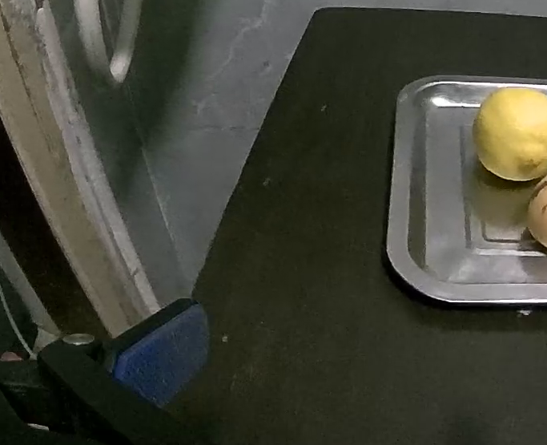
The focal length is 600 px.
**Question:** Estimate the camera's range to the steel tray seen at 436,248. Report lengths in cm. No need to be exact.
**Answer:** About 30 centimetres.

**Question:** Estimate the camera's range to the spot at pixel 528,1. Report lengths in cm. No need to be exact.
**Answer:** About 49 centimetres.

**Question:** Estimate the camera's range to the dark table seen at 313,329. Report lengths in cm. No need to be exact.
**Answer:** About 28 centimetres.

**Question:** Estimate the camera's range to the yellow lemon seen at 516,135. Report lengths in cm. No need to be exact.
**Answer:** About 30 centimetres.

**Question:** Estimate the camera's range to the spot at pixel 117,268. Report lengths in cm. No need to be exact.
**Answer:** About 76 centimetres.

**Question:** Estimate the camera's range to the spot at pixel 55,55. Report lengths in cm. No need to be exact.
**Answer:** About 56 centimetres.

